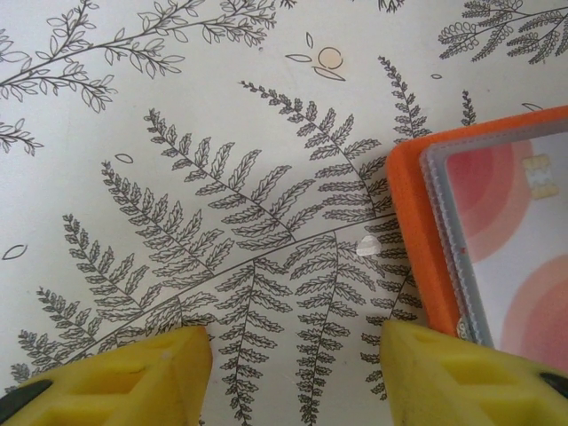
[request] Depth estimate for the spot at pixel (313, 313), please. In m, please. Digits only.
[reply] 0.097
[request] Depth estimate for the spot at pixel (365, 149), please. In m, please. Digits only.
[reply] 0.103
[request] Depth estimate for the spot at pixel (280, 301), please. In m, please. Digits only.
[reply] 0.097
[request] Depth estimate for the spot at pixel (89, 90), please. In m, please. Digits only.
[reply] 0.100
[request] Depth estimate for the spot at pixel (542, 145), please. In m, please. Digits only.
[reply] 0.090
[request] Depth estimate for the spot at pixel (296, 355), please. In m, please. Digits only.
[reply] 0.096
